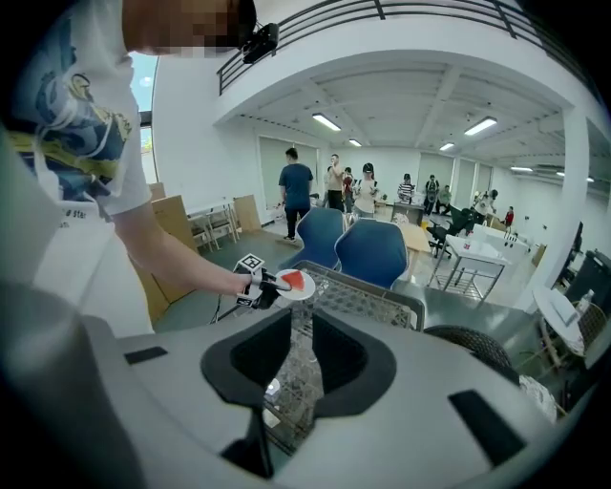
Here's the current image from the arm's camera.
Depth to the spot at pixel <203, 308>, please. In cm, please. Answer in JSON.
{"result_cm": 122.6}
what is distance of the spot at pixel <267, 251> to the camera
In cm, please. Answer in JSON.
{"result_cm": 238.8}
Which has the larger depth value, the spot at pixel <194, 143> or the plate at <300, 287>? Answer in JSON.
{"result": "spot at pixel <194, 143>"}
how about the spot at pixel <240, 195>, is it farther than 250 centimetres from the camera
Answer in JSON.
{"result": true}
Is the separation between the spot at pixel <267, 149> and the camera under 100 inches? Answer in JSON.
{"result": false}
